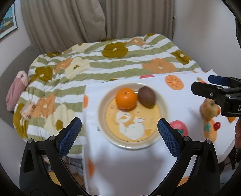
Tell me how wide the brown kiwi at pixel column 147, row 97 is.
A gripper closing on the brown kiwi at pixel column 147, row 97 needs an opening of about 63 millimetres.
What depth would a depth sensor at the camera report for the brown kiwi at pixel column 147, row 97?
The distance between the camera and the brown kiwi at pixel column 147, row 97 comes out to 251 millimetres.
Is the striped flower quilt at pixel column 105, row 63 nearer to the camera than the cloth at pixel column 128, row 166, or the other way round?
Of the cloth at pixel column 128, row 166 and the striped flower quilt at pixel column 105, row 63, the shallower in depth is the cloth.
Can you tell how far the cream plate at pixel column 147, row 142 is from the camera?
Measured from the camera, the cream plate at pixel column 147, row 142 is 185 millimetres away.
